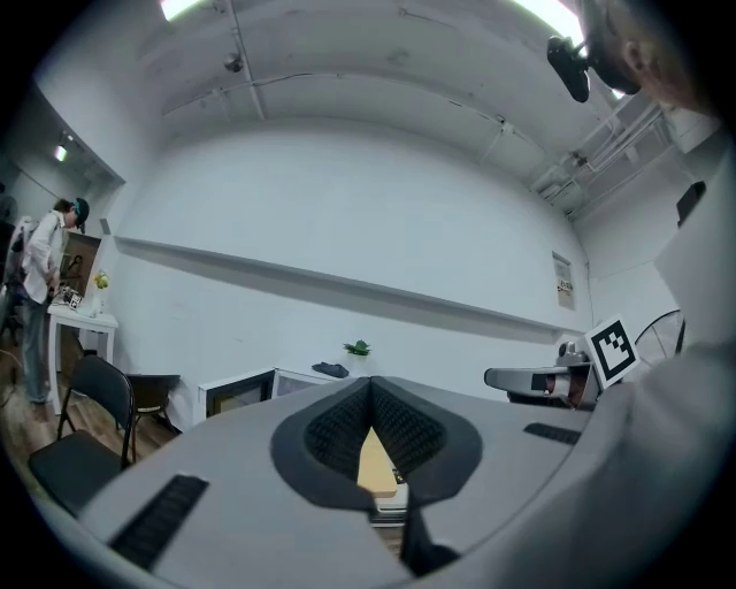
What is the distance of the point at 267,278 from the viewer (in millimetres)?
1036

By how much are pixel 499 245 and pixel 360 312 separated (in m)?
1.160

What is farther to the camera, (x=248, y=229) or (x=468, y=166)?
(x=468, y=166)

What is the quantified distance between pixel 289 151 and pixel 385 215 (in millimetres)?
1006

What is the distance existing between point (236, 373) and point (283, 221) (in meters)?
1.020

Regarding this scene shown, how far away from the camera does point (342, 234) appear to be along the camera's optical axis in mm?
980

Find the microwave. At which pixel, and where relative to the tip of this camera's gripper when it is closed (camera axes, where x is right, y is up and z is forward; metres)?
(259, 388), offset (-0.425, -0.305, 0.441)

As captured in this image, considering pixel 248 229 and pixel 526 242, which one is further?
pixel 526 242

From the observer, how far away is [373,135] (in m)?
1.215

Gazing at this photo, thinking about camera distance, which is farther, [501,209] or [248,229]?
[501,209]

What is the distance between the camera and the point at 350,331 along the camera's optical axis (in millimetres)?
1022

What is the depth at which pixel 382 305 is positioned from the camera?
1.072 meters

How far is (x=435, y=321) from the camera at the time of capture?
1.085 meters

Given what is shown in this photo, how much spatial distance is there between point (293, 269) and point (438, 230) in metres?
0.946

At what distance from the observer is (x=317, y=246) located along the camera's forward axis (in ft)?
3.116

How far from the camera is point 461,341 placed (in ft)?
3.538

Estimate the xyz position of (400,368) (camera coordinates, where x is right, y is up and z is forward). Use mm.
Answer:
(197, -458, 1010)

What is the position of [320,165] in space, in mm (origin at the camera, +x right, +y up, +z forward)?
(-358, 958, 1086)
